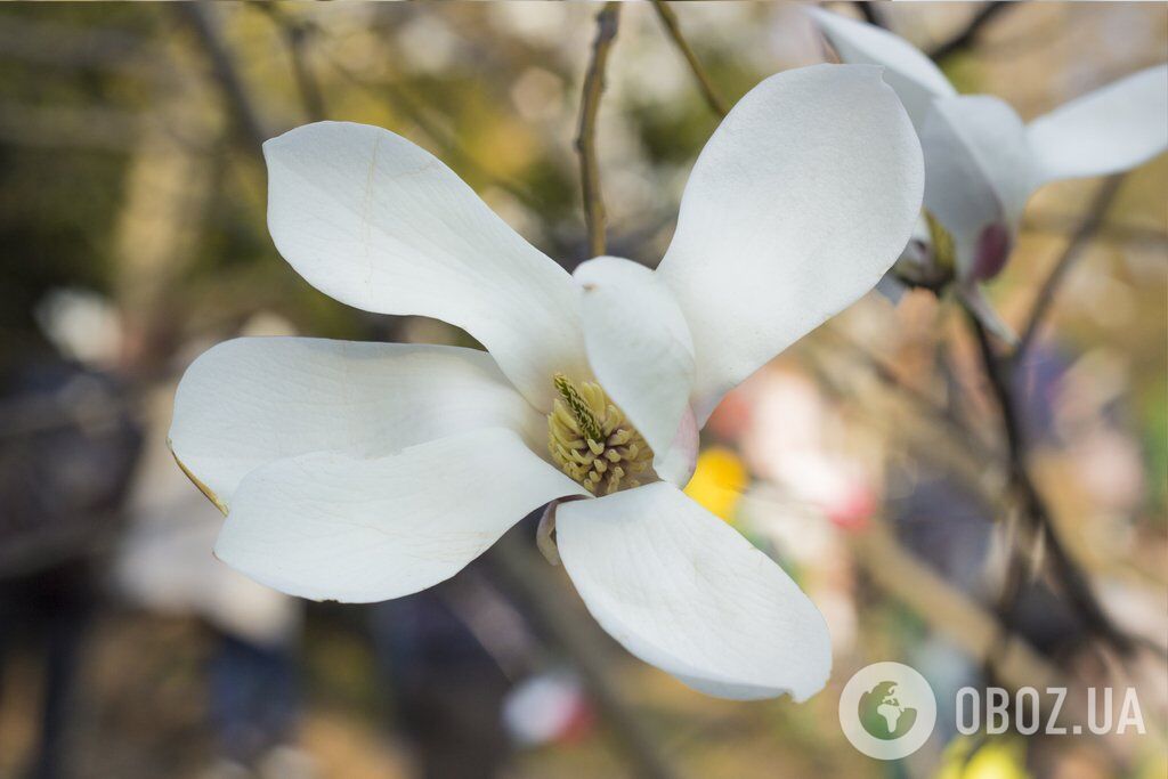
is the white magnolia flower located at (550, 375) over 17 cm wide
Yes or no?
no
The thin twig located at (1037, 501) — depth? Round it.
about 35 cm
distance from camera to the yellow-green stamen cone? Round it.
about 23 cm
